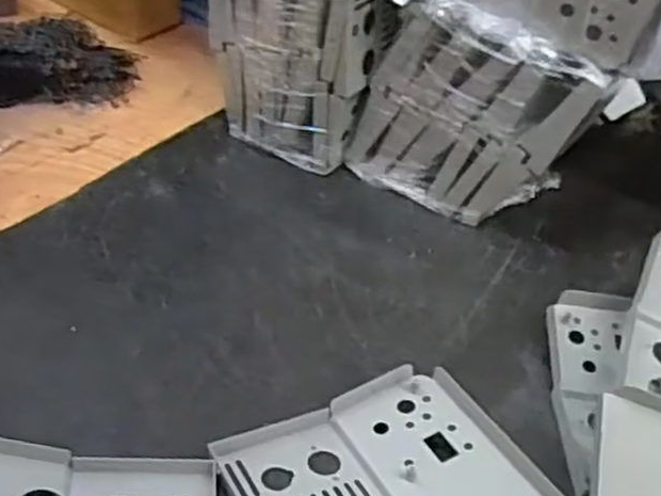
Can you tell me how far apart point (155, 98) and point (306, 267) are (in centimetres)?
29.6

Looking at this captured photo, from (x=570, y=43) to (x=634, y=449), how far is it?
0.319 meters

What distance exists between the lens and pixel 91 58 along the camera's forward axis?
870 mm

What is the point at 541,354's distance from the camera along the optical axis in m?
0.596

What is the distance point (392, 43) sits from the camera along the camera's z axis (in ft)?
2.316

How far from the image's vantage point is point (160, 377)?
0.533 metres

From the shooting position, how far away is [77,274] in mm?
589

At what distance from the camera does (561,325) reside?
0.595m

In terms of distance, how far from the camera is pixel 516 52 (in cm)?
64.4

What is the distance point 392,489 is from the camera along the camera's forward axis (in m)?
0.478

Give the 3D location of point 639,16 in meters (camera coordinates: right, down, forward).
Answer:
(0.212, -0.156, 0.601)

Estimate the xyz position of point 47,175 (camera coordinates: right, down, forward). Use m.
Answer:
(-0.263, -0.065, 0.708)

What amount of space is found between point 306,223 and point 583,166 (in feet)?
1.006

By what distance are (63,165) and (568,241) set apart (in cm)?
47.0

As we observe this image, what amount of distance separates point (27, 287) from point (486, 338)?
352mm

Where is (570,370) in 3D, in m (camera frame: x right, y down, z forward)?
(0.171, 0.091, 0.570)

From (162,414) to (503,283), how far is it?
0.317 meters

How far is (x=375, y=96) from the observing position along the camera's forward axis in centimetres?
73.7
